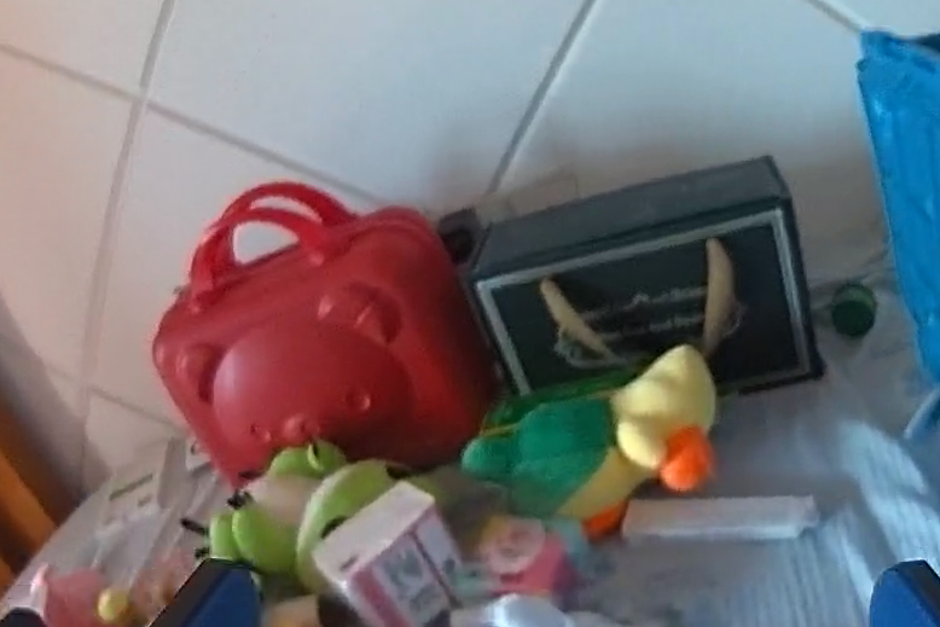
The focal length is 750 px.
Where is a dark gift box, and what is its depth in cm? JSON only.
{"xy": [624, 256], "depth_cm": 59.7}
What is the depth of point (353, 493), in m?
0.551
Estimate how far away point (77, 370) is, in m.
0.880
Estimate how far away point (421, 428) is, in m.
0.656
